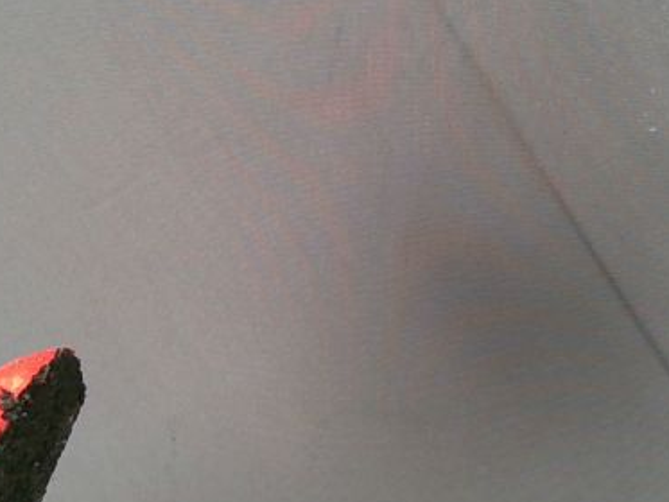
Along the viewing direction, how far away is the spot at pixel (660, 36)? Tell me briefly. 24.8 cm from the camera.
Along the viewing direction, how far away is the spot at pixel (329, 156)? Tell me briefly. 27.9 cm from the camera.
Along the viewing direction, how far away is the spot at pixel (549, 180)? Tell me briefly. 26.6 cm from the camera.
Along the viewing direction, how far away is the spot at pixel (454, 233)? Tell me briefly. 27.8 cm from the camera.
Along the viewing direction, how far away is the spot at pixel (183, 377)? Tell me briefly. 31.4 cm from the camera.
